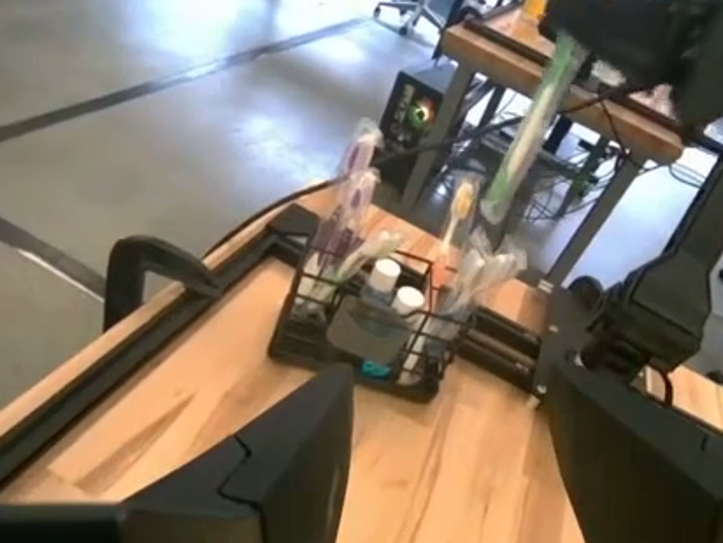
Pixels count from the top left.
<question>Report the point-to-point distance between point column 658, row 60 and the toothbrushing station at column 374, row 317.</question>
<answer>0.26m.</answer>
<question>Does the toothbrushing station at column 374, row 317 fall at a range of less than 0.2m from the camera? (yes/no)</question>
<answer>No.</answer>
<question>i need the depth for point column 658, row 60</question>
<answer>0.29m.</answer>
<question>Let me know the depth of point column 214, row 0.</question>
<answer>3.75m.</answer>
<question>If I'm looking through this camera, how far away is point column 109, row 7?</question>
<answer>3.14m.</answer>
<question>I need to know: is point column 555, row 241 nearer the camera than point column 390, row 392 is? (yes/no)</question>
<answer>No.</answer>
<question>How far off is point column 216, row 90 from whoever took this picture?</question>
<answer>2.80m.</answer>
